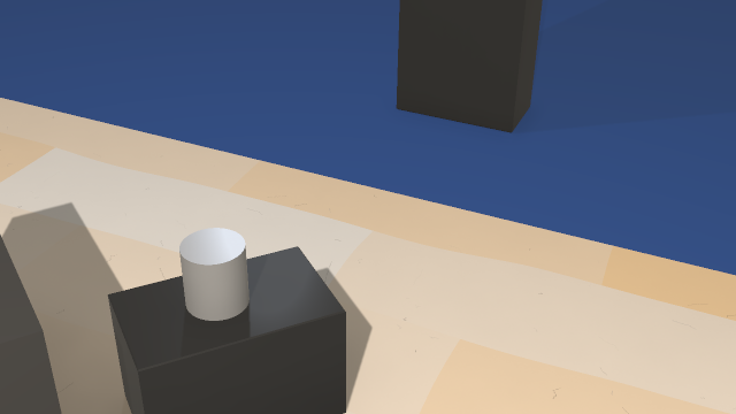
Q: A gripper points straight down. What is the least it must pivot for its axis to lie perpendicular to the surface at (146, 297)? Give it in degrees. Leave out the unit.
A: 0
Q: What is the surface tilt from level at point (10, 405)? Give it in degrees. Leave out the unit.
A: 90
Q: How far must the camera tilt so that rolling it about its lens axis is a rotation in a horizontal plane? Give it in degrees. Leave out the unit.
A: 58
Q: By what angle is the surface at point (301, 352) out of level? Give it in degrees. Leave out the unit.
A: 90
